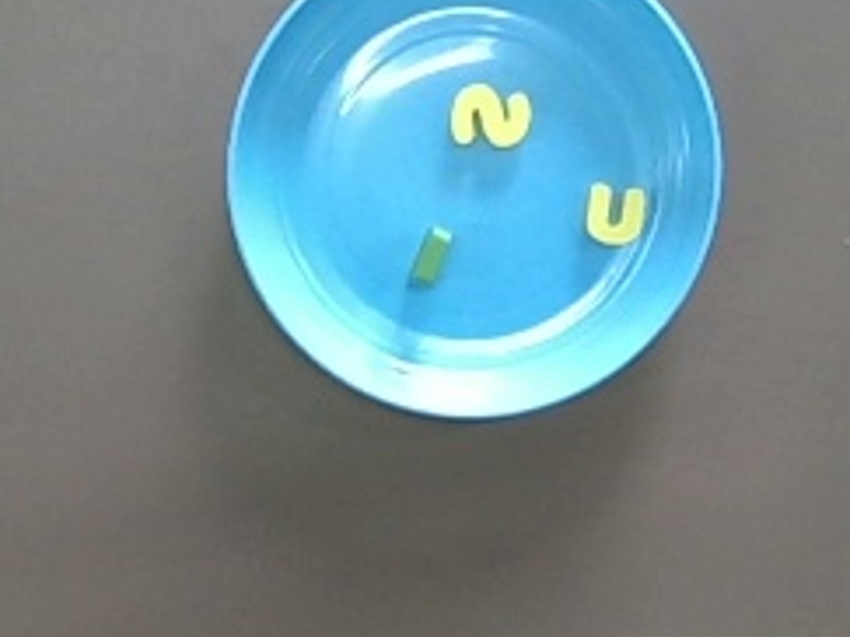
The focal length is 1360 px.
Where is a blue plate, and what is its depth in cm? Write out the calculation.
Pixel: (309, 78)
Edges: (229, 171), (722, 171)
Apparent size = 722 − 229 = 493 px
True size ≈ 19.7 cm
Depth = focal length × true size ÷ apparent size = 1360 × 19.7 ÷ 493 = 54.3 cm
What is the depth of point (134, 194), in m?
0.566
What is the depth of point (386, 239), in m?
0.562
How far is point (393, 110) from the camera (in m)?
0.556
